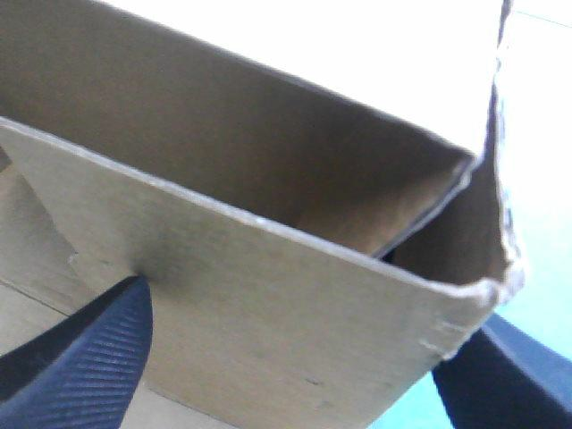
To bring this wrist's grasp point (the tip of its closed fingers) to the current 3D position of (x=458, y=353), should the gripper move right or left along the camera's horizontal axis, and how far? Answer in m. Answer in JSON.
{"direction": "right", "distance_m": 0.037}

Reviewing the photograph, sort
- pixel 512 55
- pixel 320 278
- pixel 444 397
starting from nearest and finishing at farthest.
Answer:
pixel 320 278, pixel 444 397, pixel 512 55

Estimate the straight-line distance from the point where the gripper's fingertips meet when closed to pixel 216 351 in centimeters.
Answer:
3.7

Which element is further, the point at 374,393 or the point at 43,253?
the point at 43,253

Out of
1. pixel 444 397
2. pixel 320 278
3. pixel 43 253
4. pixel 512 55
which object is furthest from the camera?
pixel 512 55

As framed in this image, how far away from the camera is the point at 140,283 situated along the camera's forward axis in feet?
0.368

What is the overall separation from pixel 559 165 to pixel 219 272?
0.313 metres

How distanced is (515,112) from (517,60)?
0.073m

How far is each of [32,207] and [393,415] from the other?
0.826 ft

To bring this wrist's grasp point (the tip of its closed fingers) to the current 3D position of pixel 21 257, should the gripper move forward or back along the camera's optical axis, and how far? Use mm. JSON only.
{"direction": "forward", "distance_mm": 148}

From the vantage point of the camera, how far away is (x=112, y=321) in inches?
3.80

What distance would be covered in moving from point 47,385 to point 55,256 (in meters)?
0.223

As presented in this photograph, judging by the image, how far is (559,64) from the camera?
0.397 metres

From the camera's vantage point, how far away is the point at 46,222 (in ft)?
0.936

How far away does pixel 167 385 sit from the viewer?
0.203m

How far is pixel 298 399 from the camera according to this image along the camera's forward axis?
148 mm

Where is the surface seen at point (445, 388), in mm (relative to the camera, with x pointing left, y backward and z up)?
(-39, -109, -48)

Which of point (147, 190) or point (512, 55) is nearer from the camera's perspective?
point (147, 190)

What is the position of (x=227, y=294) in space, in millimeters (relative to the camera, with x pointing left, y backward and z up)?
(14, -107, -24)

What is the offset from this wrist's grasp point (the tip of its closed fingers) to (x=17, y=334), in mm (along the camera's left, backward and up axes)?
(147, -120, -44)

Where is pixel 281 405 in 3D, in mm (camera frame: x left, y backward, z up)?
(1, -160, -76)

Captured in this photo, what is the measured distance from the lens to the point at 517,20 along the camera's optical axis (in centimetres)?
44.0

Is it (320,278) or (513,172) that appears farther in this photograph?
(513,172)

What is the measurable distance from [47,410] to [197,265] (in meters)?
0.040

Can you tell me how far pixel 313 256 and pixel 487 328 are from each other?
4.3 centimetres

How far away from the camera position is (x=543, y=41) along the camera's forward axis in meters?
0.419

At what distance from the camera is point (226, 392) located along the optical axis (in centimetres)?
17.6
